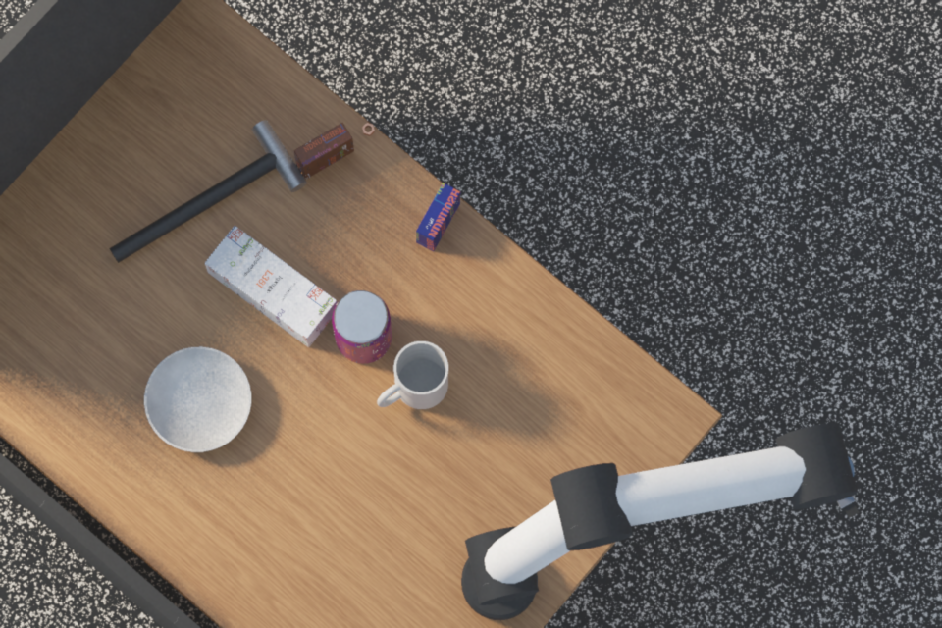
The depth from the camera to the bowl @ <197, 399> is 4.0 metres.
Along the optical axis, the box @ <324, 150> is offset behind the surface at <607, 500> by 0.6 metres.
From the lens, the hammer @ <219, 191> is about 4.0 metres away.
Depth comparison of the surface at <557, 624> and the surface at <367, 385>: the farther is the surface at <557, 624>.
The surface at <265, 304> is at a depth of 4.0 metres.
